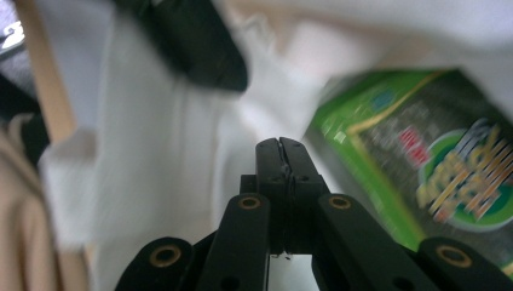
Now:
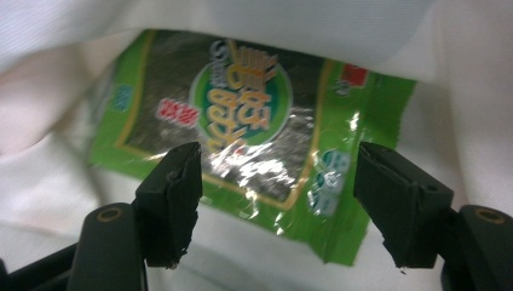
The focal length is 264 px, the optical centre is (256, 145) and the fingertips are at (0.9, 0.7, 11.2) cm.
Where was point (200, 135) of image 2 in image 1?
[418, 177]
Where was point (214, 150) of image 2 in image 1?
[421, 198]
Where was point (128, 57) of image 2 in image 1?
[408, 76]
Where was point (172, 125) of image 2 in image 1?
[401, 152]
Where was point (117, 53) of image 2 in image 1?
[403, 68]
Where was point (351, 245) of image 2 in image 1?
out of view
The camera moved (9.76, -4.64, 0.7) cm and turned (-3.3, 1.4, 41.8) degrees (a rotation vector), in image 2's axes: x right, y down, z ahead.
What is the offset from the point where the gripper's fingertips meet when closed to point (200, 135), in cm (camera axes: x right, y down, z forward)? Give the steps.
Match in image 1: (418, 177)
Lens distortion: small
Without the rotation = (418, 177) rotated by (3.3, -1.4, -41.8) degrees = (386, 50)
Parallax in x = 386 - 200 = 186 px
Pixels from centre = 386 - 256 = 130 px
Depth = (focal length * move right - pixels from centre * move ahead) / parallax = (264 * 9.76 - 130 * 0.7) / 186 = (2576.64 - 91) / 186 = 2485.64 / 186 = 13.4 cm
Right of the camera = (x - centre x) * depth / focal length = (200 - 256) * 13.4 / 264 = -2.8 cm
Down from the camera = (y - centre y) * depth / focal length = (135 - 145) * 13.4 / 264 = -0.5 cm
Offset = (right, down, depth) - fingertips = (-2.8, -0.5, 13.4) - (0.9, 0.7, 11.2) = (-3.7, -1.2, 2.2) cm
If I closed now, would that point be between the fingertips? no
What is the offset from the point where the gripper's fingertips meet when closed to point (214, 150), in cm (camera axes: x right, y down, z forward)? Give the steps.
Match in image 1: (421, 198)
Lens distortion: small
Without the rotation = (421, 198) rotated by (3.3, -1.4, -41.8) degrees = (401, 64)
Parallax in x = 401 - 214 = 187 px
Pixels from centre = 401 - 256 = 145 px
Depth = (focal length * move right - pixels from centre * move ahead) / parallax = (264 * 9.76 - 145 * 0.7) / 187 = (2576.64 - 101.5) / 187 = 2475.14 / 187 = 13.2 cm
Right of the camera = (x - centre x) * depth / focal length = (214 - 256) * 13.2 / 264 = -2.1 cm
Down from the camera = (y - centre y) * depth / focal length = (150 - 145) * 13.2 / 264 = 0.2 cm
Offset = (right, down, depth) - fingertips = (-2.1, 0.2, 13.2) - (0.9, 0.7, 11.2) = (-3.0, -0.5, 2.0) cm
If I closed now, would that point be between the fingertips? no
